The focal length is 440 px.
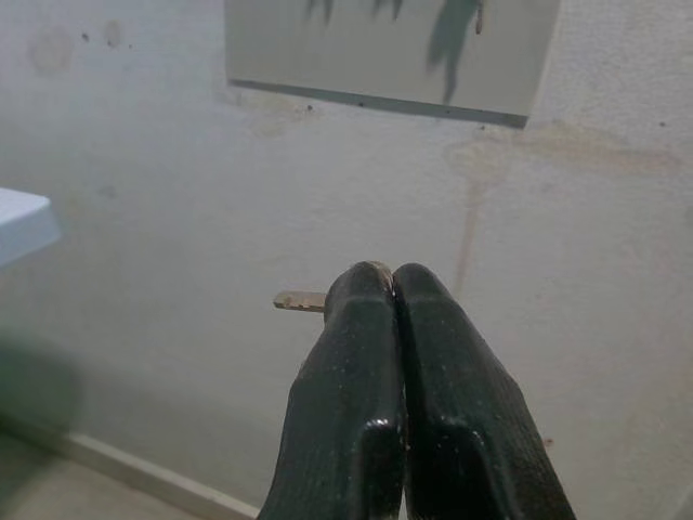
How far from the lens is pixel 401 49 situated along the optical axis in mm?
375

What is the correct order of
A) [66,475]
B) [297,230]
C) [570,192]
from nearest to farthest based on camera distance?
[570,192], [297,230], [66,475]

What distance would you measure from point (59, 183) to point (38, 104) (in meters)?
0.10

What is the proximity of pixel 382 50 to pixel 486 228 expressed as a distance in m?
0.19

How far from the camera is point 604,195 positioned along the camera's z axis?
14.69 inches

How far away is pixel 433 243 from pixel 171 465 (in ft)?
2.23

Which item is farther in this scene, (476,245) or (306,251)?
(306,251)

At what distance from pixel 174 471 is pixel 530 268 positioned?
74.6 centimetres

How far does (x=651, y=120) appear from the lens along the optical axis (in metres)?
0.34

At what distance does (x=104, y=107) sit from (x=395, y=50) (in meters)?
0.36

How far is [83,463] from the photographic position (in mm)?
874

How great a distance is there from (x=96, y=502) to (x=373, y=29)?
955mm

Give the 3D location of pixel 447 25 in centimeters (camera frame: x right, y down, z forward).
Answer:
(8.0, -18.8, 35.5)

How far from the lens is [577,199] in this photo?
15.02 inches

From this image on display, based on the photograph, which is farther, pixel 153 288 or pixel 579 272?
pixel 153 288

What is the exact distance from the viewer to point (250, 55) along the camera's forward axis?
0.42 metres

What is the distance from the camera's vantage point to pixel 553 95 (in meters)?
0.35

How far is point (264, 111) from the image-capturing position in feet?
1.46

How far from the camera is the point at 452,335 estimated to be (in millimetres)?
68

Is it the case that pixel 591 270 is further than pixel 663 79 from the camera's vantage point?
Yes

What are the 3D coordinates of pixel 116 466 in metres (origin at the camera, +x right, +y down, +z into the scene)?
(-0.457, 0.415, 0.840)

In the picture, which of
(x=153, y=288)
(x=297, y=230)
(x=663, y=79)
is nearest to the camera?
(x=663, y=79)

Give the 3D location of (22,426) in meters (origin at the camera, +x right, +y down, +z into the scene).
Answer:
(-0.685, 0.360, 0.897)
